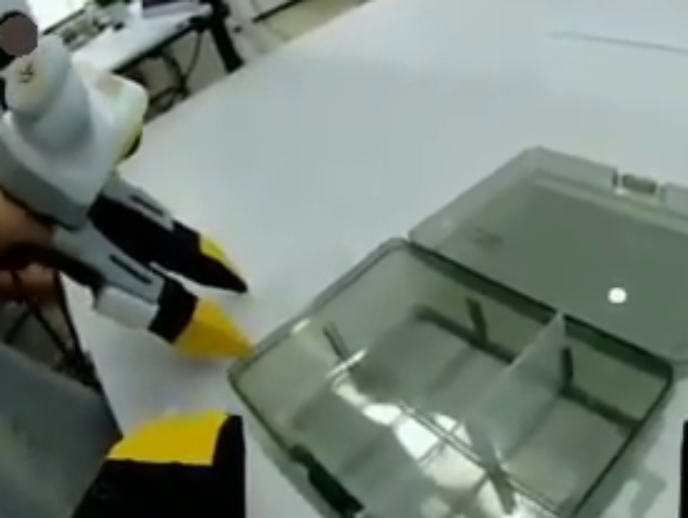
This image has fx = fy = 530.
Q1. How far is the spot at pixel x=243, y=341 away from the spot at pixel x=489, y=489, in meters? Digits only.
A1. 0.17

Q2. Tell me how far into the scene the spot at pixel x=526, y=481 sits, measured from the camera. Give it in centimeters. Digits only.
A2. 20

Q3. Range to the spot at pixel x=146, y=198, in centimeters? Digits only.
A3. 33

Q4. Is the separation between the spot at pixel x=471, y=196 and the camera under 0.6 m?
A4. yes

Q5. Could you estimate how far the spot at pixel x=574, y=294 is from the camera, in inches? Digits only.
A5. 9

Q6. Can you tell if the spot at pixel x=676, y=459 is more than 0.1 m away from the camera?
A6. yes

